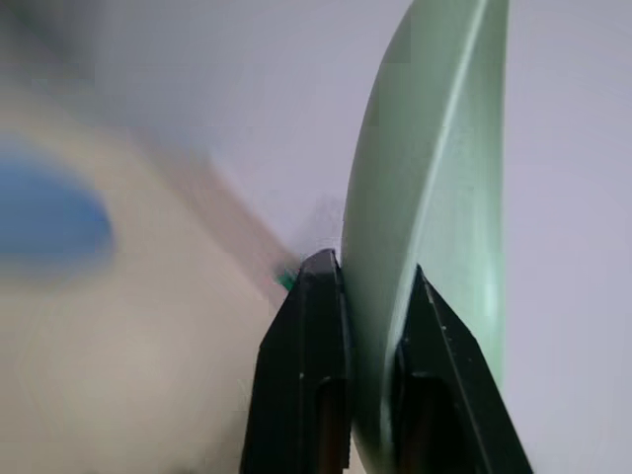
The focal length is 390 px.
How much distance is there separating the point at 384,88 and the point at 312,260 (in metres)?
0.037

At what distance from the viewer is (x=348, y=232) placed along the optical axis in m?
0.072

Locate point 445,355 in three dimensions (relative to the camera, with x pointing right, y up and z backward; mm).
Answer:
(20, -18, -59)

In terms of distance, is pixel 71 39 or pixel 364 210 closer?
pixel 364 210

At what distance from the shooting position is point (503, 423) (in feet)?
0.181

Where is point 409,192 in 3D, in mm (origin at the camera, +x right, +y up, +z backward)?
(16, 7, -62)

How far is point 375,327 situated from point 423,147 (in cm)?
3.0

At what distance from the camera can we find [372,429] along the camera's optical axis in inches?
2.56

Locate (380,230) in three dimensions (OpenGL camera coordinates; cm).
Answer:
(1.1, 0.1, -6.4)

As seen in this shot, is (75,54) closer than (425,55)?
No

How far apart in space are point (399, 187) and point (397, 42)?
0.102 feet

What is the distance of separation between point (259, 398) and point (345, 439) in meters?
0.016

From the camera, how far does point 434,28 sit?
68mm

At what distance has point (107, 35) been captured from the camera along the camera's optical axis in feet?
2.773

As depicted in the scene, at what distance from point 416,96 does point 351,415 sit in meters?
0.053

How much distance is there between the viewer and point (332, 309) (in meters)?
0.065

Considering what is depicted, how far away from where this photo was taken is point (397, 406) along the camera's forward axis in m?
0.062

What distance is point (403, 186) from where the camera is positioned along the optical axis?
63mm

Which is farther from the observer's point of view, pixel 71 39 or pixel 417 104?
pixel 71 39

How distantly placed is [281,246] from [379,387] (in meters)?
0.730

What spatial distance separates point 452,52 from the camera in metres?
0.065
